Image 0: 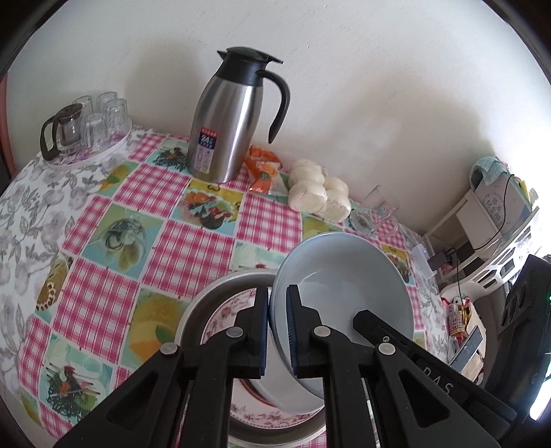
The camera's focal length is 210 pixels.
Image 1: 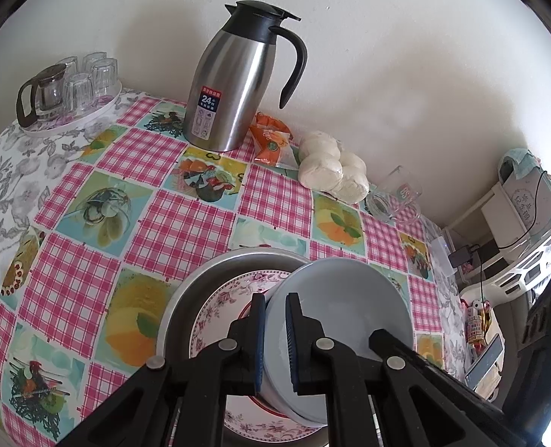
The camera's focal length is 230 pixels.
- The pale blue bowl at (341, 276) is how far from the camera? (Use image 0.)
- 16.3 cm
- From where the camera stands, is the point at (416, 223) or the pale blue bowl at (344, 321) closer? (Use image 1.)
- The pale blue bowl at (344, 321)
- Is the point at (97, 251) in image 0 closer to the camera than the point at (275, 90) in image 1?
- Yes
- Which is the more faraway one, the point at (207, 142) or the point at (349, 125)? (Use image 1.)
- The point at (349, 125)
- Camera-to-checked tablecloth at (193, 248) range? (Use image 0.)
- 32.3 cm
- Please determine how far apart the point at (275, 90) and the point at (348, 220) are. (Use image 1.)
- 33.1 cm
